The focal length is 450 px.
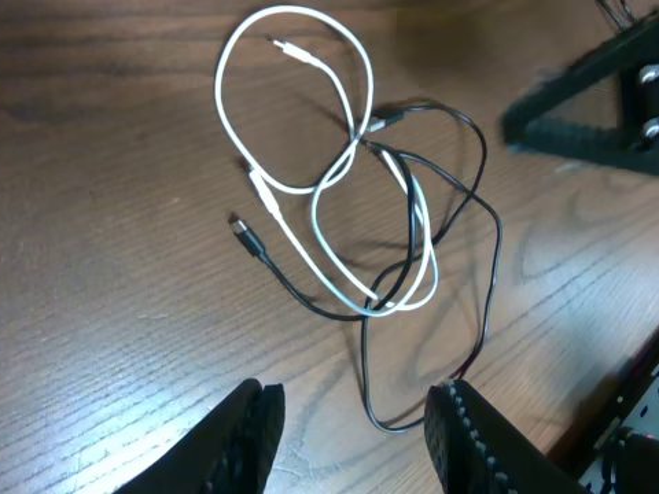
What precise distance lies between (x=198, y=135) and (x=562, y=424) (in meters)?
0.39

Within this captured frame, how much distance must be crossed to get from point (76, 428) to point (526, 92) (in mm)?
407

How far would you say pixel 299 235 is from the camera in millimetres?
274

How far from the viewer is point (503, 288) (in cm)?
36.1

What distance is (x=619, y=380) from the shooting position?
443 mm

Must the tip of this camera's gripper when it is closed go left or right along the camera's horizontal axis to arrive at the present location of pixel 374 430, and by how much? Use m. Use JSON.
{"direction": "right", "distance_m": 0.025}

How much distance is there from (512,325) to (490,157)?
14.2 centimetres

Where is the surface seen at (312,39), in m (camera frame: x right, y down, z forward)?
(-0.011, -0.132, 0.283)

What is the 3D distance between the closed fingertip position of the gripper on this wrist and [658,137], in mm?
172

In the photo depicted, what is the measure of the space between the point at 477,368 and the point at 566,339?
0.12m

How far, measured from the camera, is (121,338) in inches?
8.86

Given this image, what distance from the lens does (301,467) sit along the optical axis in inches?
10.58

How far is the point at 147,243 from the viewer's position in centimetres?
23.3

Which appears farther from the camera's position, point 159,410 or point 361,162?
point 361,162

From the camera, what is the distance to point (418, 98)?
0.32 meters

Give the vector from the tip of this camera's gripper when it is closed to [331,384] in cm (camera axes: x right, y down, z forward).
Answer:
(-0.3, 5.3, 18.6)

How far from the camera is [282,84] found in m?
0.27

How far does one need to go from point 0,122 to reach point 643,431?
54.8 centimetres

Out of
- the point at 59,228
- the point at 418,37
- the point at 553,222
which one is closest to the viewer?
the point at 59,228

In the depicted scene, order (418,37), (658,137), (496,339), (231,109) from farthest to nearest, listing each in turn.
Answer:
(496,339), (418,37), (231,109), (658,137)

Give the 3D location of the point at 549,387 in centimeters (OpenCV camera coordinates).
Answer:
(19.8, 12.6, 38.7)

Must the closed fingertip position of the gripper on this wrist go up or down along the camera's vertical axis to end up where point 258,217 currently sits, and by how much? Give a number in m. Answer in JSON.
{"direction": "up", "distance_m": 0.051}

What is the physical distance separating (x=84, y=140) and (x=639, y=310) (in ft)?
1.76

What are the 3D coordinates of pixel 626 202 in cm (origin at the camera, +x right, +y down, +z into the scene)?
(32.3, -4.9, 46.3)

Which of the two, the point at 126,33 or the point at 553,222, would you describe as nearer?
the point at 126,33

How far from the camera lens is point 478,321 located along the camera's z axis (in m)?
0.34

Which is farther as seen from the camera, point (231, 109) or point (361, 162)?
point (361, 162)
